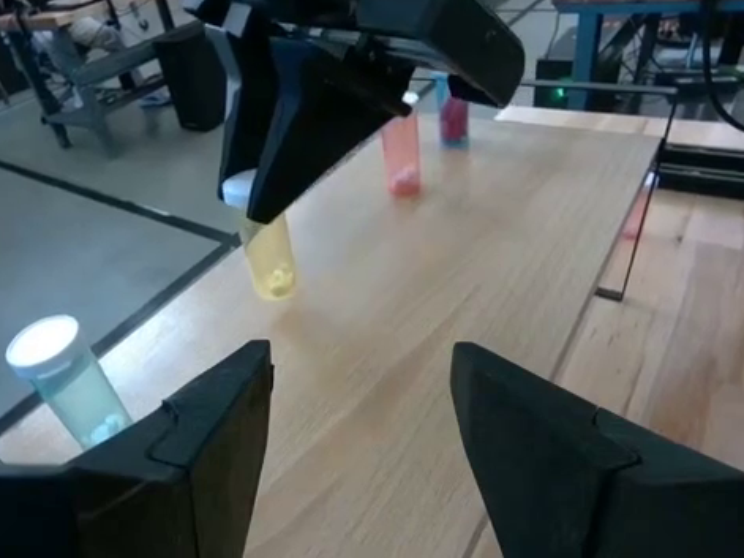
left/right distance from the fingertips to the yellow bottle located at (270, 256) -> 3.6 cm to the left
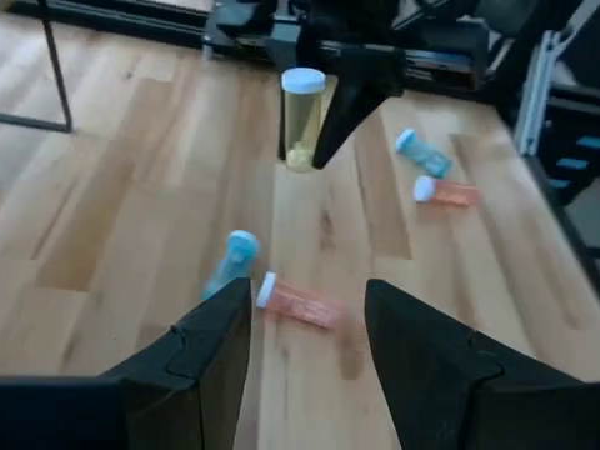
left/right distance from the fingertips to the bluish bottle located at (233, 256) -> 4.6 cm to the left
